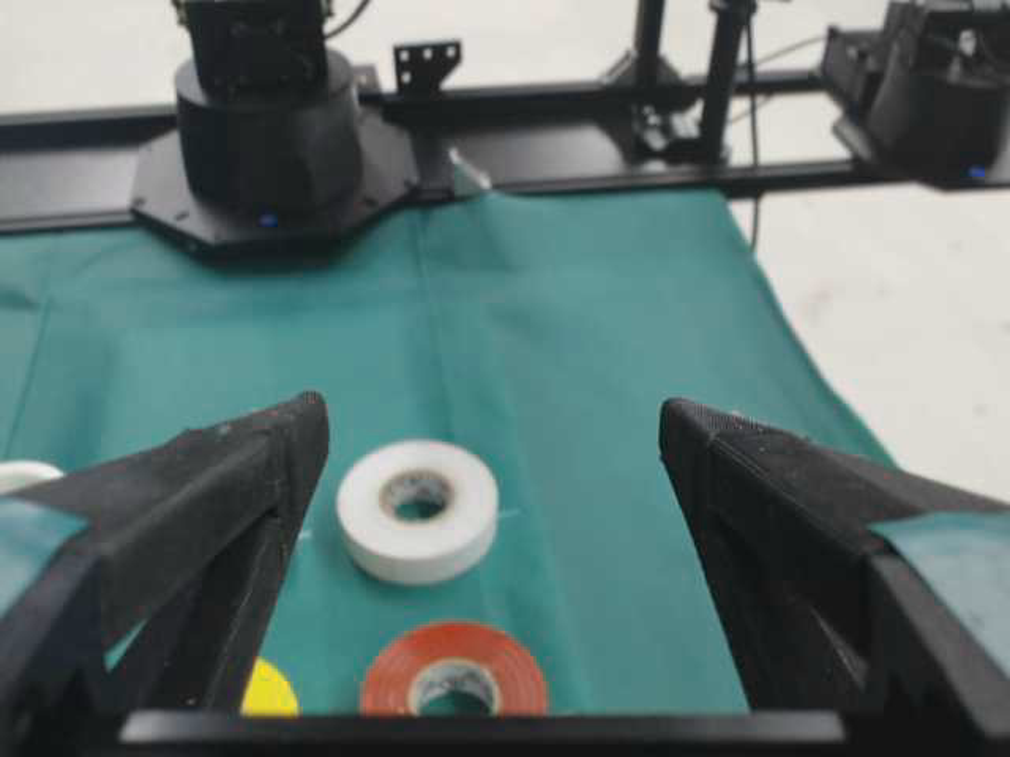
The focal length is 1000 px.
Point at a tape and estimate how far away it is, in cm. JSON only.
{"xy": [418, 500], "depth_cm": 50.2}
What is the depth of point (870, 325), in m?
1.835
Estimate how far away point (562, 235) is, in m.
0.706
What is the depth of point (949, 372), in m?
1.740
